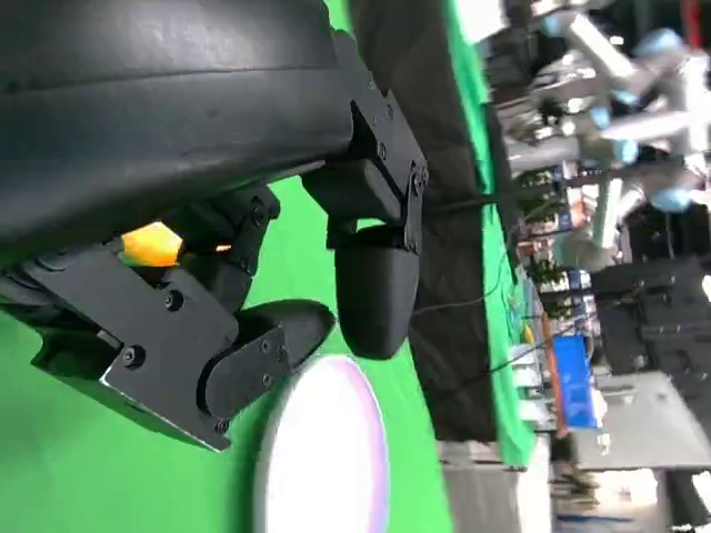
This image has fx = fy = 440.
The real-world distance between the point at [386, 376] and the point at [322, 301] is approximately 167 millimetres.
From the viewpoint of this photo, the point at [473, 474] is 1168 millimetres away.
The distance between the lens and the point at [601, 289] is 2423 millimetres.
Of the point at [607, 223] and the point at [496, 241], nearest the camera position is the point at [496, 241].
Straight-line distance, the point at [601, 289] to the point at [448, 221]: 1815 millimetres.
From the viewpoint of this photo, the point at [386, 376] is 543 millimetres away.
The depth of the point at [322, 301] is 430 millimetres.
